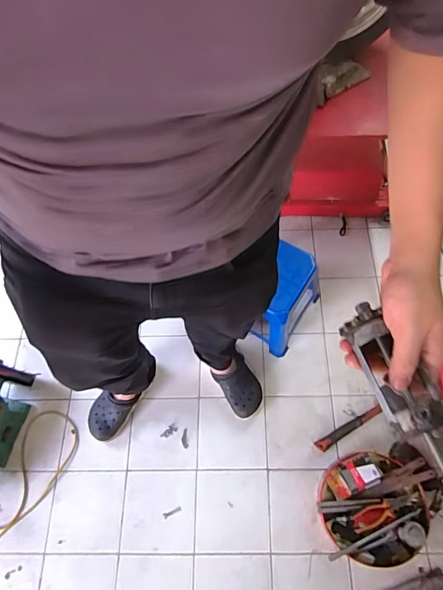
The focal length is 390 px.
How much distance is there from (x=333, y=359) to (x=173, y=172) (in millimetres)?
1060

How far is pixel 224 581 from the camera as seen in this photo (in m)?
1.00

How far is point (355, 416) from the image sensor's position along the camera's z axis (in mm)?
1129

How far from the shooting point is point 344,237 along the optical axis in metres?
1.38

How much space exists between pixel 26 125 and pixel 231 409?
1.05 m

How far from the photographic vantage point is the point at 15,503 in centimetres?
110.1

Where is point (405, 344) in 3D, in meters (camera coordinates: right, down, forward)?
(0.152, 0.041, 0.323)

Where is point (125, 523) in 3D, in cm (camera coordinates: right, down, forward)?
(-25.4, 61.0, 106.8)

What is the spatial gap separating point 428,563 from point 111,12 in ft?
4.20

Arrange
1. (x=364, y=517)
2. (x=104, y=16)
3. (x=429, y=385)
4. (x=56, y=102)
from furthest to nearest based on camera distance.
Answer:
(x=364, y=517) > (x=429, y=385) > (x=56, y=102) > (x=104, y=16)

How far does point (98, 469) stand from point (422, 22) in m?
1.19

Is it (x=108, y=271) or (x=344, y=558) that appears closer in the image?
(x=108, y=271)

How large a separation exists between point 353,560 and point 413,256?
0.99 meters

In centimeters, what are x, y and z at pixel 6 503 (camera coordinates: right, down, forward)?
(-58.7, 57.0, 110.0)

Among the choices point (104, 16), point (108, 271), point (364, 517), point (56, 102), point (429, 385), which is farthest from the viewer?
point (364, 517)

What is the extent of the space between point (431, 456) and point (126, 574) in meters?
0.85

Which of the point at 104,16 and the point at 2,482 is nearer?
the point at 104,16

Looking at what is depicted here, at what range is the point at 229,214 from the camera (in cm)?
35.1

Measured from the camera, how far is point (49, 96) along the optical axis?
0.639 ft

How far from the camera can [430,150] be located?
1.066ft

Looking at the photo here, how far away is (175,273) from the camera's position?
0.44 m

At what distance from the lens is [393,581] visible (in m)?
0.98

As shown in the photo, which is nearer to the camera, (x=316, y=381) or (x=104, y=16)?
(x=104, y=16)
